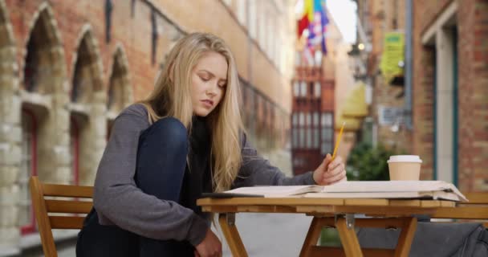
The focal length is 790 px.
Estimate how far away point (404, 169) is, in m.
2.05
